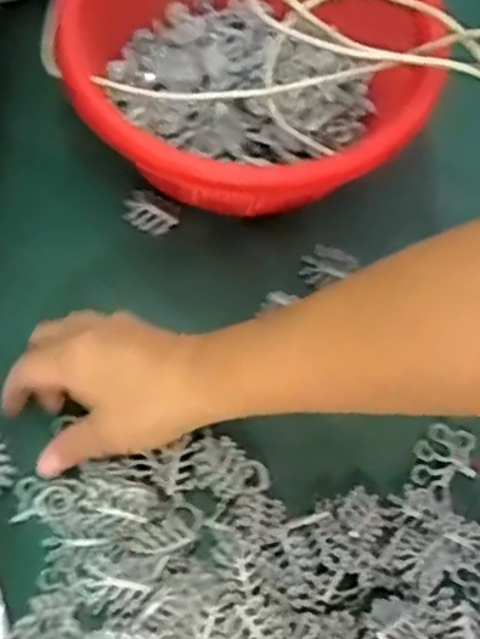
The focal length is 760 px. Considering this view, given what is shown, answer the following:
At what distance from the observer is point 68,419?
436mm

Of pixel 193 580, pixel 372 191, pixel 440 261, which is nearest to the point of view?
pixel 440 261

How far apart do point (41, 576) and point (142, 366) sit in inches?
5.22

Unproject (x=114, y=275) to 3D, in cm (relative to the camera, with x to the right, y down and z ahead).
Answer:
(-7.9, -2.6, 47.8)

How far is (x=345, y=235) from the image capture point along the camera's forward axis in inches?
19.86

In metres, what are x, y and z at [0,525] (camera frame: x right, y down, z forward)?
(-0.132, 0.114, 0.403)

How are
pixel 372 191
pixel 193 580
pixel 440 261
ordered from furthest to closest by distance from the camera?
pixel 372 191 → pixel 193 580 → pixel 440 261

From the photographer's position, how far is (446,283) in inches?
11.69

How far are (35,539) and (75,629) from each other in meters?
0.057

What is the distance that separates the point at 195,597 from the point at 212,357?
12.6cm

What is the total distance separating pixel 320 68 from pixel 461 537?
31.2 centimetres

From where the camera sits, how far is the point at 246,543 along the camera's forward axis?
39.5 centimetres

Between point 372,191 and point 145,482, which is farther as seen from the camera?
point 372,191

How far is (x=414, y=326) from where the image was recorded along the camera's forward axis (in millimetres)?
304

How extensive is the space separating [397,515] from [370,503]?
0.018 metres

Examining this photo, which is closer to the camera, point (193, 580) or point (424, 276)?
point (424, 276)

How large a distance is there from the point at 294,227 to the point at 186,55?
129 mm

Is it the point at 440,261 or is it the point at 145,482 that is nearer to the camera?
the point at 440,261

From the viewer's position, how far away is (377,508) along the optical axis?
16.79 inches

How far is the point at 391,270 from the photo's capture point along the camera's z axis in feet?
1.064

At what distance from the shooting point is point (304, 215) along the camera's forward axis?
501mm

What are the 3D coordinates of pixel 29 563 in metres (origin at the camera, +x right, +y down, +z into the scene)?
(-0.115, 0.133, 0.396)

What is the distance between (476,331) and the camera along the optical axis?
292mm
